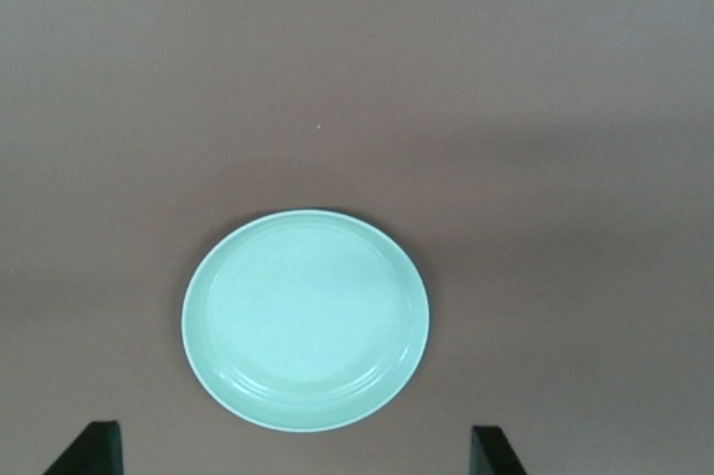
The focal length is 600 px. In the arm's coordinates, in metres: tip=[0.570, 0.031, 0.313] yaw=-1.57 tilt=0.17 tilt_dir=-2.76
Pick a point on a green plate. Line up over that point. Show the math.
Green plate: at (304, 324)
Spot straight below the gripper: (296, 189)
Error right in the image ≈ 0.004 m
Error up in the image ≈ -0.116 m
Image right, in the arm's axes = (cos(yaw), sin(yaw)) = (cos(-1.57), sin(-1.57)) = (0.001, -1.000)
Image up, in the arm's axes = (-sin(yaw), cos(yaw)) = (1.000, 0.001)
Move = error right · image right + error up · image up = 0.004 · (0.001, -1.000) + (-0.116) · (1.000, 0.001) = (-0.116, -0.004) m
New position = tip + move = (0.570, 0.031) + (-0.116, -0.004) = (0.454, 0.027) m
Length of the move = √((-0.116)² + (-0.004)²) = 0.116 m
Already lined up (within 0.02 m)? 0.116 ≥ 0.02, so no
